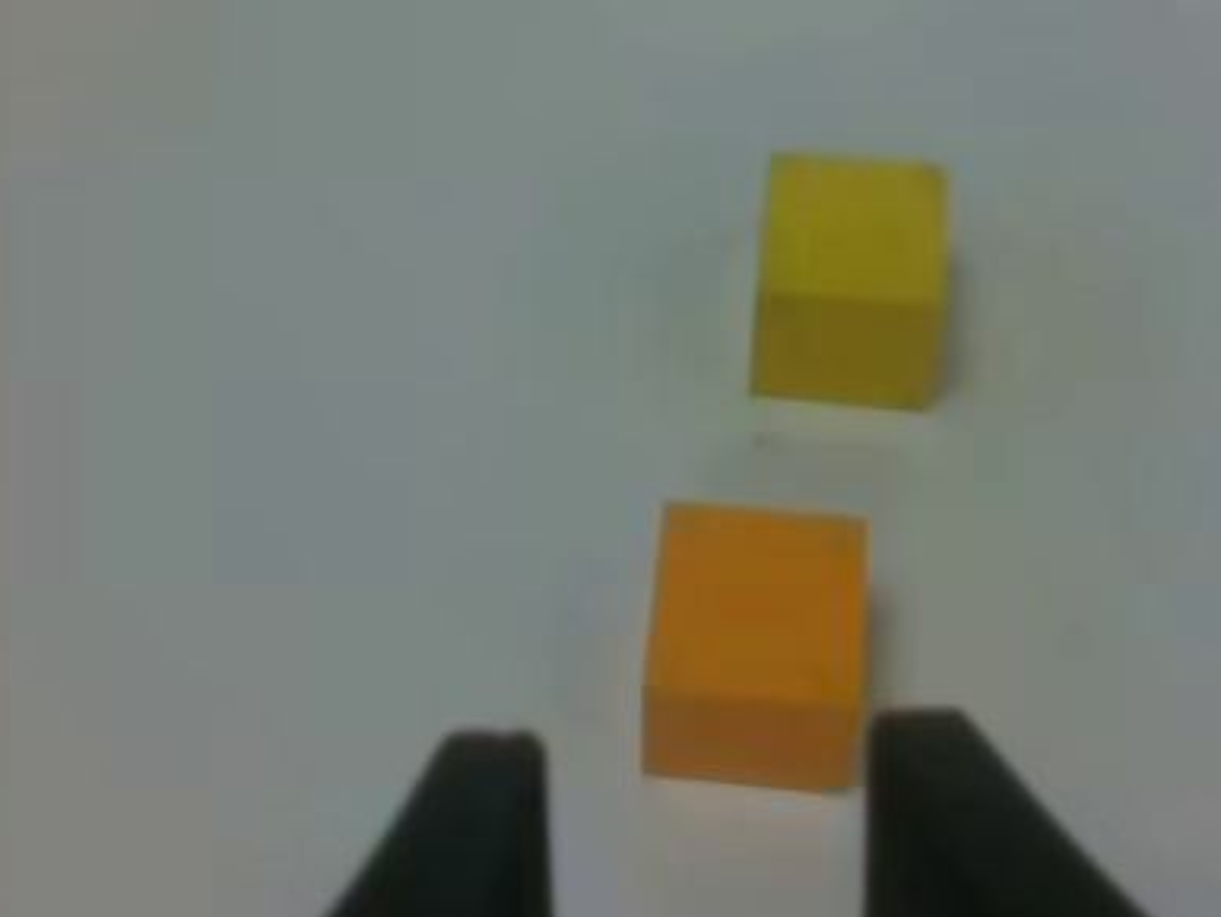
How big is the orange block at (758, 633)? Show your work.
Real span ≈ 5.4 cm
Opposite edges: (746, 785), (769, 510)
Apparent span = √((769 - 746)² + (785 - 510)²) = 276 px
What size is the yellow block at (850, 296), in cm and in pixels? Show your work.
Real span ≈ 5.6 cm
Opposite edges: (842, 405), (862, 155)
Apparent span = √((862 - 842)² + (405 - 155)²) = 251 px
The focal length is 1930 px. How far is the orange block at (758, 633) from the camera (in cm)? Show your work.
Distance from the camera = focal length × real span / apparent span = 1930 × 5.4 / 276 = 37.8 cm
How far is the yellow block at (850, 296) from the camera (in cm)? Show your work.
Distance from the camera = focal length × real span / apparent span = 1930 × 5.6 / 251 = 43.1 cm
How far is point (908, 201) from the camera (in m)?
0.43
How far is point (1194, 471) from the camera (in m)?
0.43
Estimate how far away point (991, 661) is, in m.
0.40
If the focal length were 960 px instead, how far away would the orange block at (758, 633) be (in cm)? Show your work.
Distance from the camera = focal length × real span / apparent span = 960 × 5.4 / 276 = 18.8 cm
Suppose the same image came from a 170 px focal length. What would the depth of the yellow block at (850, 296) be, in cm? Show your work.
Distance from the camera = focal length × real span / apparent span = 170 × 5.6 / 251 = 3.8 cm
